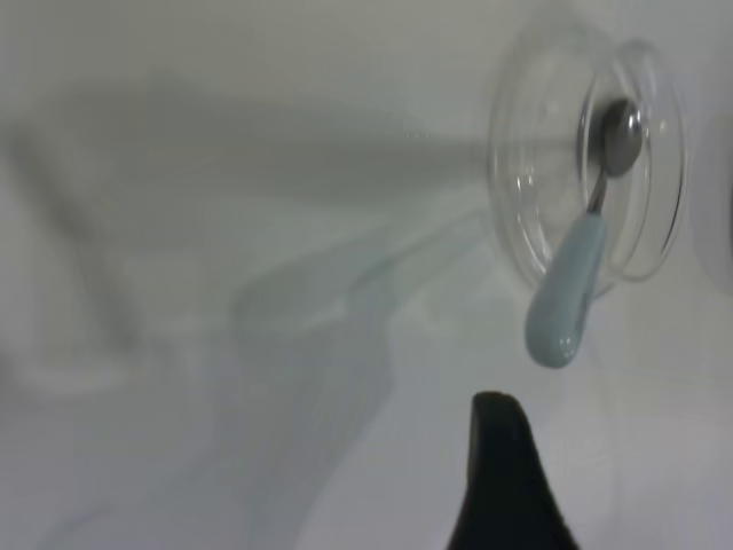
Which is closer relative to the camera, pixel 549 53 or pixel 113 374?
pixel 113 374

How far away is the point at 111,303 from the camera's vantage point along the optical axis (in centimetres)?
12.7

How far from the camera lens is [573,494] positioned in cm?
25.5

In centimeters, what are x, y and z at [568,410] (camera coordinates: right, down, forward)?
(6.8, 4.5, 24.7)

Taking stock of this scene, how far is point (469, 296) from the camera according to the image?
0.659 feet

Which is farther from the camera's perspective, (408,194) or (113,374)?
(408,194)

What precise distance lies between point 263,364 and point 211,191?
0.04 metres

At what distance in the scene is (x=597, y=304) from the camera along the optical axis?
10.01 inches

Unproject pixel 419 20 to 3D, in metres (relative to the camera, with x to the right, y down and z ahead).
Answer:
(0.011, -0.066, 0.178)

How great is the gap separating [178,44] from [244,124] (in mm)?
20

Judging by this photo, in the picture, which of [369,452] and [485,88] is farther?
[485,88]

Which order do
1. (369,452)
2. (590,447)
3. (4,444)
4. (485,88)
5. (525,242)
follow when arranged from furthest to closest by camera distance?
1. (590,447)
2. (525,242)
3. (485,88)
4. (369,452)
5. (4,444)

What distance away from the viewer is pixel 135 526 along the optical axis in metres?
0.13

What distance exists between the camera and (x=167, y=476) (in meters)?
0.14

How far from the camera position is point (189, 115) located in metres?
0.14

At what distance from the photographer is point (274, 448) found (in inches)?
6.15

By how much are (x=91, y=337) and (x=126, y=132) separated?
0.04 metres

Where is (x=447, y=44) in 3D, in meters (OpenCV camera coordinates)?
(0.019, -0.063, 0.185)

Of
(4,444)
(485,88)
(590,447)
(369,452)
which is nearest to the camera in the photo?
(4,444)

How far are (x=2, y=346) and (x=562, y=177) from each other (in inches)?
6.83

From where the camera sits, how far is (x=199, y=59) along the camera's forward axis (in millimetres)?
136

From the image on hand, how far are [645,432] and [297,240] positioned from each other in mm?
203

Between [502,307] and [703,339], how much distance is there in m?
0.17
